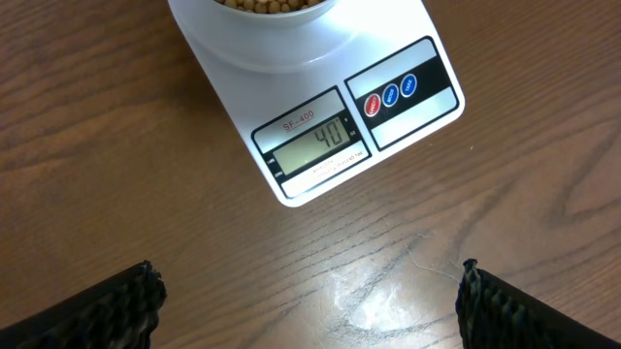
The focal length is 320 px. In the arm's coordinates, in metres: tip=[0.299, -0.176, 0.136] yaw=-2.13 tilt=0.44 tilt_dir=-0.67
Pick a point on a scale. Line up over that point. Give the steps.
Scale: pixel (337, 87)
Where the gripper would land: (302, 214)
Error right in the image ≈ 0.022 m
Error up in the image ≈ 0.091 m
Image right, in the arm's axes = (cos(yaw), sin(yaw)) = (cos(-2.13), sin(-2.13)) = (-0.531, -0.848)
Image up, in the arm's axes = (-sin(yaw), cos(yaw)) = (0.848, -0.531)
Move = error right × image right + error up × image up = 0.022 × (-0.531, -0.848) + 0.091 × (0.848, -0.531) = (0.065, -0.067) m
Goal = tip + move = (0.299, -0.176) + (0.065, -0.067) = (0.364, -0.243) m
Length of the move = √(0.065² + (-0.067)²) = 0.093 m
Lined up already (within 0.02 m)? 0.093 ≥ 0.02, so no
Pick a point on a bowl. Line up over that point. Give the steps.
Bowl: pixel (294, 18)
Where the gripper would land: (302, 214)
Error right in the image ≈ -0.006 m
Error up in the image ≈ 0.112 m
Image right, in the arm's axes = (cos(yaw), sin(yaw)) = (cos(-2.13), sin(-2.13)) = (-0.531, -0.848)
Image up, in the arm's axes = (-sin(yaw), cos(yaw)) = (0.848, -0.531)
Move = error right × image right + error up × image up = -0.006 × (-0.531, -0.848) + 0.112 × (0.848, -0.531) = (0.098, -0.054) m
Goal = tip + move = (0.299, -0.176) + (0.098, -0.054) = (0.397, -0.230) m
Length of the move = √(0.098² + (-0.054)²) = 0.112 m
Lined up already (within 0.02 m)? 0.112 ≥ 0.02, so no
